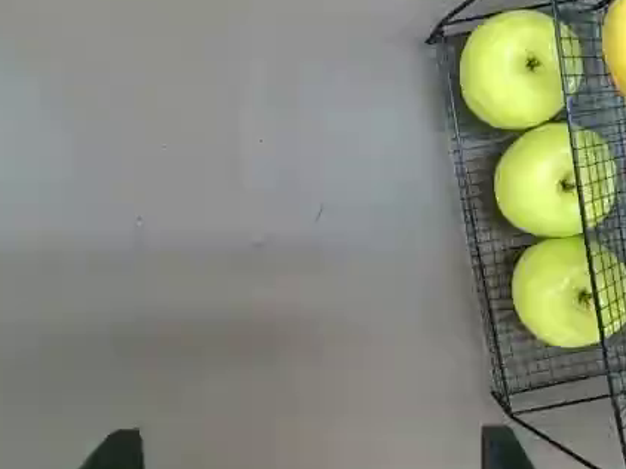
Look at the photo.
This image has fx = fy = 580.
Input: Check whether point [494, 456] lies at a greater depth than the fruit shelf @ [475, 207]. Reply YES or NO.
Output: NO
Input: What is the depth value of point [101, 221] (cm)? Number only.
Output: 63
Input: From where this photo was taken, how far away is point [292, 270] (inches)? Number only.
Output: 24
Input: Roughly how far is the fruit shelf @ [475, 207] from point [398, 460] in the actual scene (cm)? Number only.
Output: 29
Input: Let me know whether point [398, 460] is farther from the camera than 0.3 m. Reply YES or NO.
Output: YES
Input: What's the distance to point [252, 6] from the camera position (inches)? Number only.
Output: 24
